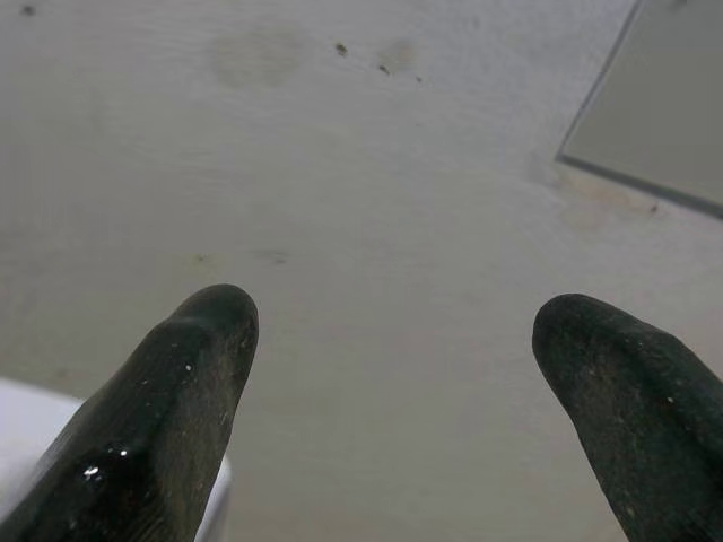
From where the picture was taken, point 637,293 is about 419 mm away.
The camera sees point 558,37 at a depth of 327 mm.
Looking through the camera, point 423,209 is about 401 mm away.
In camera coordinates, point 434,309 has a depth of 448 mm.
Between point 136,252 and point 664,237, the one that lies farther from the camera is point 136,252.
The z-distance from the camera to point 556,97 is 347 mm.
